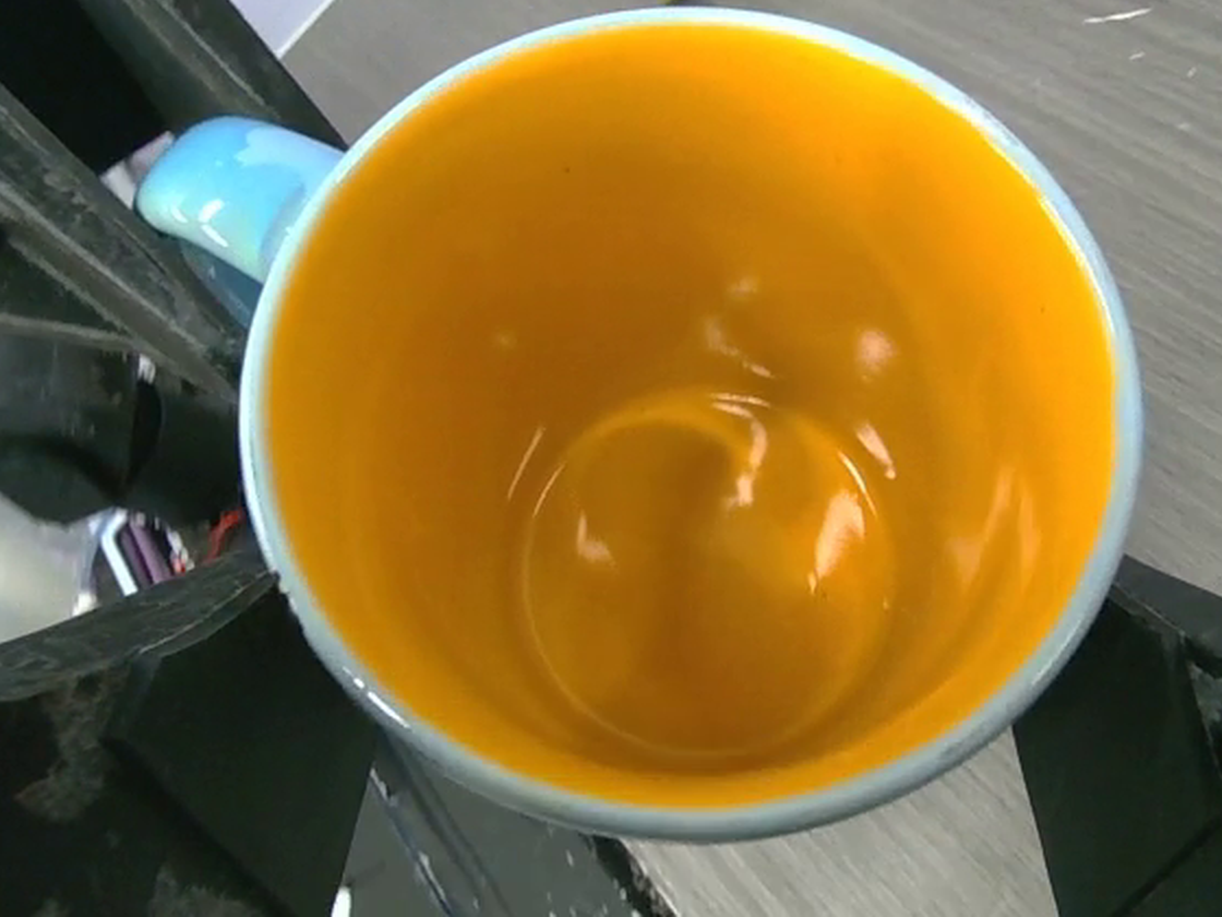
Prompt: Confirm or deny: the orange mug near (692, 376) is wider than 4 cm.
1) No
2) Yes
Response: 2

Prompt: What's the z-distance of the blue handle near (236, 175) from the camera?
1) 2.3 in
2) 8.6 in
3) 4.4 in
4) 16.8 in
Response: 3

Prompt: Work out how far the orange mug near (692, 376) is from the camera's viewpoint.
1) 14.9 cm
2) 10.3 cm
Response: 1

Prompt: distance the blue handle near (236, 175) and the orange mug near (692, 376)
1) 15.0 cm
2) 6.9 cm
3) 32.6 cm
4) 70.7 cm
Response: 2

